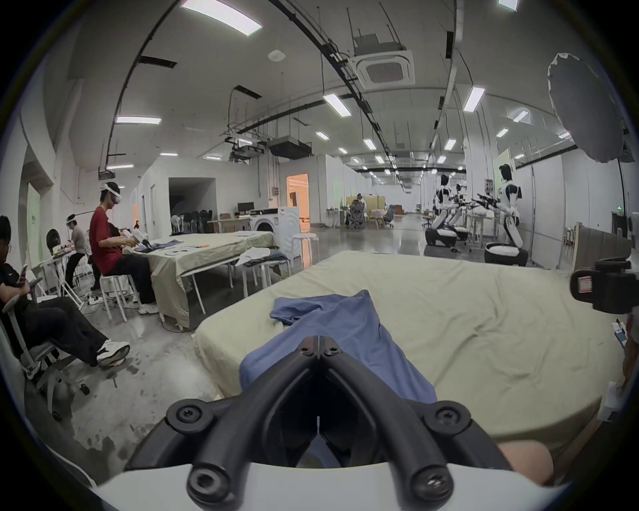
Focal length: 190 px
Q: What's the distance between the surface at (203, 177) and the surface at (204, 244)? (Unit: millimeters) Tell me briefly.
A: The distance of the surface at (203, 177) from the surface at (204, 244) is about 5933 millimeters.
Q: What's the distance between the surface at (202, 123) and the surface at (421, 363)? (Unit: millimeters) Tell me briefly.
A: The distance of the surface at (202, 123) from the surface at (421, 363) is about 9256 millimeters.
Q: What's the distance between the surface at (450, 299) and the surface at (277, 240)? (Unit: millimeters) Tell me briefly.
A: The distance of the surface at (450, 299) from the surface at (277, 240) is about 2460 millimeters.
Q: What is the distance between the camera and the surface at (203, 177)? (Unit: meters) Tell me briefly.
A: The depth of the surface at (203, 177) is 5.574 meters.
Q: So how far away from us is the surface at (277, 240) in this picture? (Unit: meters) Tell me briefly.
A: The distance from the camera to the surface at (277, 240) is 2.729 meters.
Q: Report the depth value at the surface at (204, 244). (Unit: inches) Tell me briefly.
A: Looking through the camera, the surface at (204, 244) is about 55.0 inches away.
